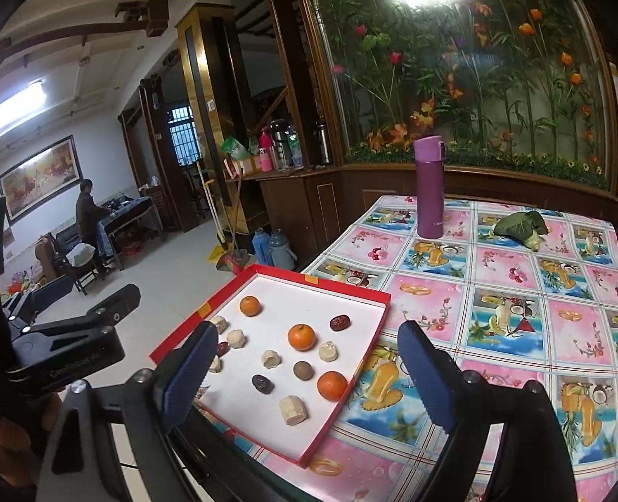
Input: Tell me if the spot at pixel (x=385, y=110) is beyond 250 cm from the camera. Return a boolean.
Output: false
